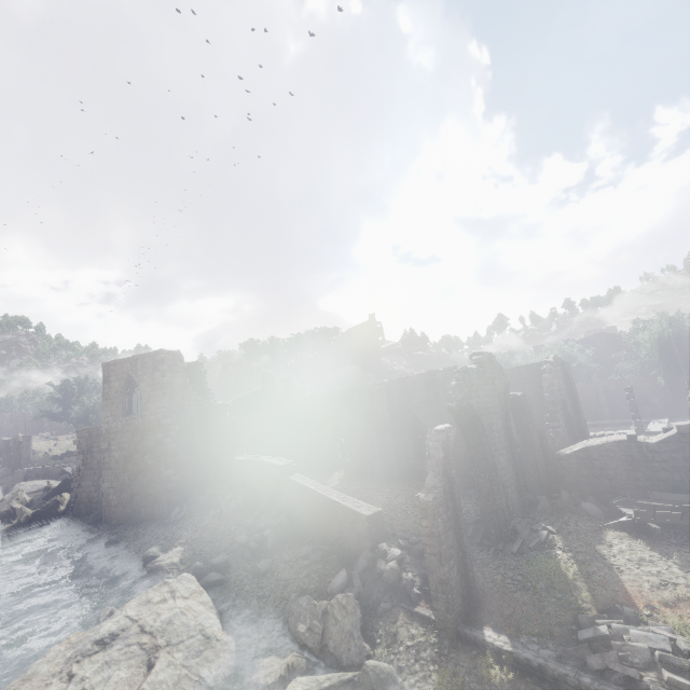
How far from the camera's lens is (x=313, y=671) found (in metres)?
10.0

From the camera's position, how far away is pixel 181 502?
77.4 feet

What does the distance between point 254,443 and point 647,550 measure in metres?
28.5

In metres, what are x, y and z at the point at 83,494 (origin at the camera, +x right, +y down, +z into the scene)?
(-20.48, 11.70, 27.03)

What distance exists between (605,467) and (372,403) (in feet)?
47.5

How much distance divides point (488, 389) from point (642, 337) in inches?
1277

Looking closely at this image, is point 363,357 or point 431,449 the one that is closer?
point 431,449

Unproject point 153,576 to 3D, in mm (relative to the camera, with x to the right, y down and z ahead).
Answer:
(-9118, 11018, 16438)

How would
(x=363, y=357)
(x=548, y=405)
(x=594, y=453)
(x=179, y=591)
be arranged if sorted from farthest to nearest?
(x=363, y=357), (x=548, y=405), (x=594, y=453), (x=179, y=591)

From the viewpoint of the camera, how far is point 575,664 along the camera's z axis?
8328 millimetres

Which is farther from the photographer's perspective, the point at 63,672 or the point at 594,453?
the point at 594,453

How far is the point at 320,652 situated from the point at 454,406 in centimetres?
904

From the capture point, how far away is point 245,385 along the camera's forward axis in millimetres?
67250

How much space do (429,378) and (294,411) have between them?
565 inches

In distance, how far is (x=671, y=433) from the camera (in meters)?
15.2

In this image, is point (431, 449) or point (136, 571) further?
point (136, 571)

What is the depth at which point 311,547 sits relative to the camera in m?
15.6

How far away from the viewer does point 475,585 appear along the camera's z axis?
11.0 metres

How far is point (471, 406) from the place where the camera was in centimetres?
1348

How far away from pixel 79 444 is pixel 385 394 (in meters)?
25.0

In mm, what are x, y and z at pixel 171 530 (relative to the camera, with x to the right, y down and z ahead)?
(-10211, 10975, 20359)

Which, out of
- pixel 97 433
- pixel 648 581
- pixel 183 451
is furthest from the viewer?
pixel 97 433

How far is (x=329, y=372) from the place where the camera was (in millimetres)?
64000
